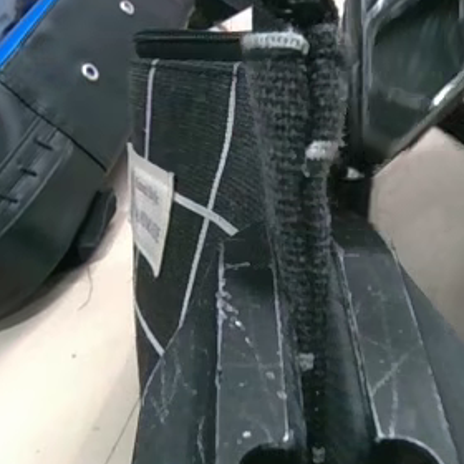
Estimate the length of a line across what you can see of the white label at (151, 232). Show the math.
True span ≈ 2.6 cm
Opposite edges: (150, 162), (153, 273)
Apparent span = √((153 − 150)² + (273 − 162)²) = 111 px
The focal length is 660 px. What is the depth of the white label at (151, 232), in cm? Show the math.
Depth = focal length × true span / apparent span = 660 × 2.6 / 111 = 15.5 cm
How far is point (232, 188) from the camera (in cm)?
11.4
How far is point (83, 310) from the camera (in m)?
0.38
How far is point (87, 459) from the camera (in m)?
0.26
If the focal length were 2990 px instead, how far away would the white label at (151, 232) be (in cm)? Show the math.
Depth = focal length × true span / apparent span = 2990 × 2.6 / 111 = 70.0 cm
